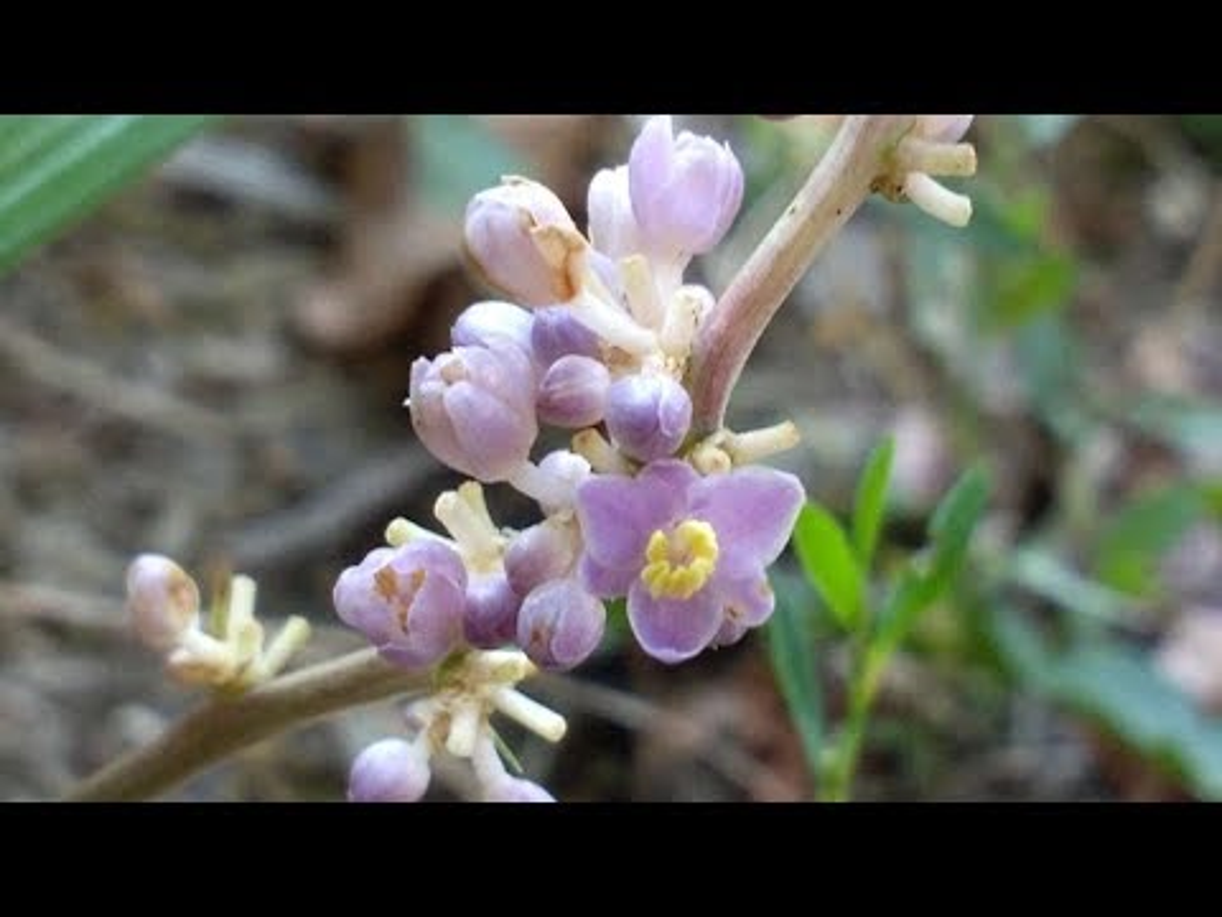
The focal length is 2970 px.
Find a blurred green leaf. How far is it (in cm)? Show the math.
Pixel: (798, 668)
Endpoints: (780, 576), (815, 778)
Size in the image = √((815 − 780)² + (778 − 576)²) = 205 px
Actual size ≈ 1.4 cm
Distance from the camera = focal length × actual size / size in the image = 2970 × 1.4 / 205 = 20.3 cm
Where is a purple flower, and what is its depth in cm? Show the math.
Pixel: (686, 548)
Endpoints: (581, 569), (790, 531)
Size in the image = √((790 − 581)² + (569 − 531)²) = 212 px
Actual size ≈ 1.0 cm
Distance from the camera = focal length × actual size / size in the image = 2970 × 1.0 / 212 = 14.0 cm
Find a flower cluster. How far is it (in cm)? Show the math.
Pixel: (589, 490)
Endpoints: (477, 775), (681, 133)
Size in the image = √((681 − 477)² + (775 − 133)²) = 674 px
Actual size ≈ 3.3 cm
Distance from the camera = focal length × actual size / size in the image = 2970 × 3.3 / 674 = 14.5 cm
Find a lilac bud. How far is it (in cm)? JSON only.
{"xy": [477, 408], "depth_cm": 14.3}
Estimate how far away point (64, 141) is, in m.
0.181
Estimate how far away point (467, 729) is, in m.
0.150
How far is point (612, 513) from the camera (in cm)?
14.2
